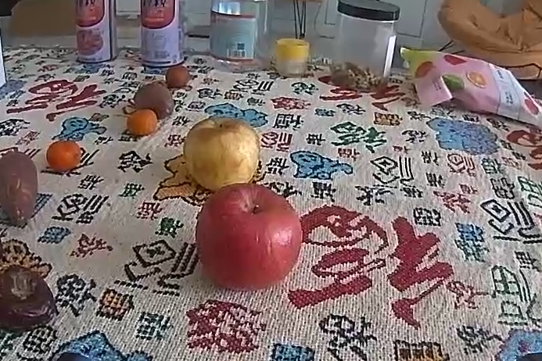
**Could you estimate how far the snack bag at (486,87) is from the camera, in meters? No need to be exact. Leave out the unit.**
0.59

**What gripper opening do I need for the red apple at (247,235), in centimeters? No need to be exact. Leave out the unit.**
6

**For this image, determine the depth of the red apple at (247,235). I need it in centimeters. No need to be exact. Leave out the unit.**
27

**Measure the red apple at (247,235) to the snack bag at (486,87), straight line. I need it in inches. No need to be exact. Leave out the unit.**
18

